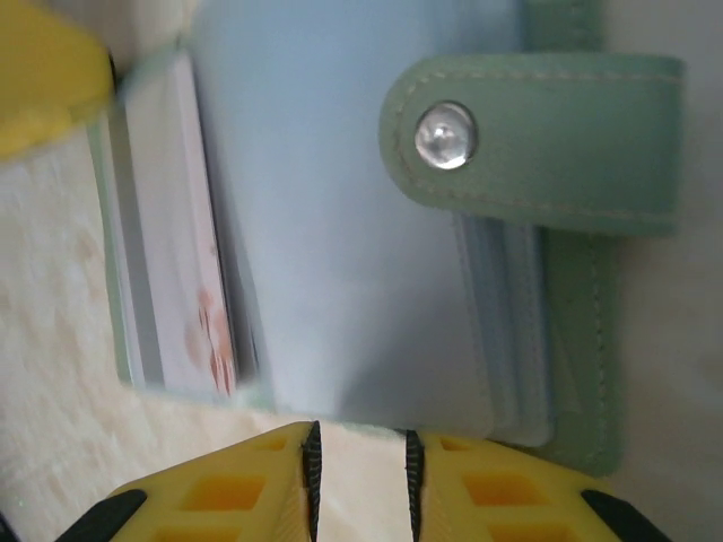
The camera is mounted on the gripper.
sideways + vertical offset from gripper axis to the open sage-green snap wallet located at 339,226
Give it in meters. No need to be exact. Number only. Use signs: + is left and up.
[0.00, 0.04]
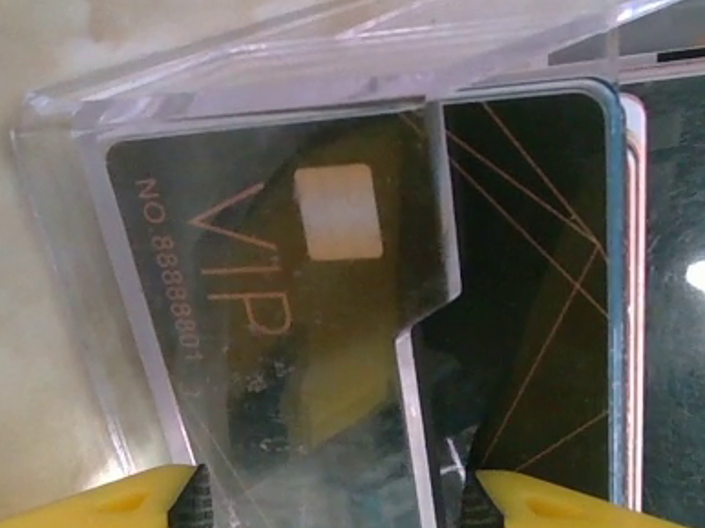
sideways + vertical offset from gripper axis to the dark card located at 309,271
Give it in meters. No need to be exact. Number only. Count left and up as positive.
[0.00, 0.03]
